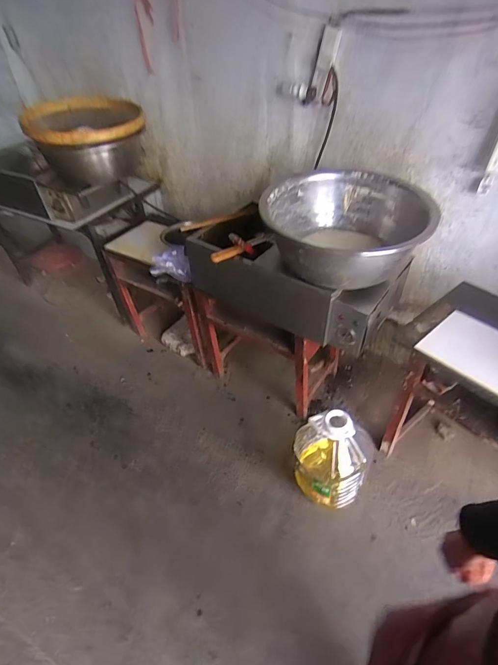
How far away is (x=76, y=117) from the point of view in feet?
5.524

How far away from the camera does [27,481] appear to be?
1.517 metres

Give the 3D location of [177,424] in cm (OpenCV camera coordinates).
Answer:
(-31.3, 41.3, 168.0)

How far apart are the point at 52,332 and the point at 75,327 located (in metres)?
0.115

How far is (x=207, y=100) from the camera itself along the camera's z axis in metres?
1.517

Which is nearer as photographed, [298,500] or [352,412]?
[298,500]

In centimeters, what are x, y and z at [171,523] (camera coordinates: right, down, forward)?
(-28.0, 69.6, 135.4)

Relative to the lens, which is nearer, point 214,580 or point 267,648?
point 267,648

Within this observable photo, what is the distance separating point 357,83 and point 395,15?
0.204m

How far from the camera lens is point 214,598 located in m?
1.174

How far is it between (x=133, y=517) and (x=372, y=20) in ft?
5.765

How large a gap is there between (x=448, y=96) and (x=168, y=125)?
1093mm

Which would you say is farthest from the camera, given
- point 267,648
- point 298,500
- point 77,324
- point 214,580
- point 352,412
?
point 77,324

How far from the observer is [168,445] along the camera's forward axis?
1.605 meters

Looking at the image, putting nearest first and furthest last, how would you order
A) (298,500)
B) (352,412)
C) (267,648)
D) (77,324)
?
(267,648) < (298,500) < (352,412) < (77,324)

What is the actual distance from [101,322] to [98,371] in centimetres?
35.1

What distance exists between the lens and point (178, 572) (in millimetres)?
1242

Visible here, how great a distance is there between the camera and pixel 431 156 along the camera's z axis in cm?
126.8

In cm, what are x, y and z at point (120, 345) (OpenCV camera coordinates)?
(-67.1, 7.7, 204.9)

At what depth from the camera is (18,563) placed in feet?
4.299

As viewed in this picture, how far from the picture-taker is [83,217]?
64.88 inches

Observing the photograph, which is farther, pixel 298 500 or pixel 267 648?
pixel 298 500

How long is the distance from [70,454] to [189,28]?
167.3 centimetres
